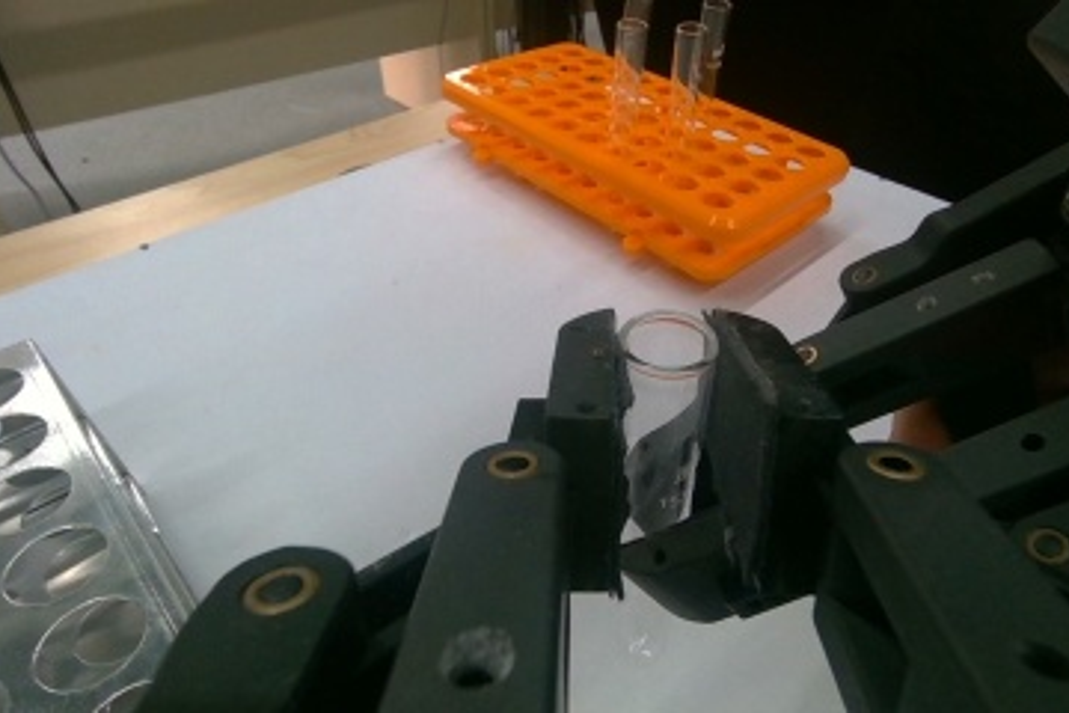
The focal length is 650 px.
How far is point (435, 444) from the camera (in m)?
0.262
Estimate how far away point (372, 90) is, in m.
2.271
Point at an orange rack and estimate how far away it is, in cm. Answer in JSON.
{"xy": [708, 194], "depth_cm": 32.9}
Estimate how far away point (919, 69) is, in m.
0.897
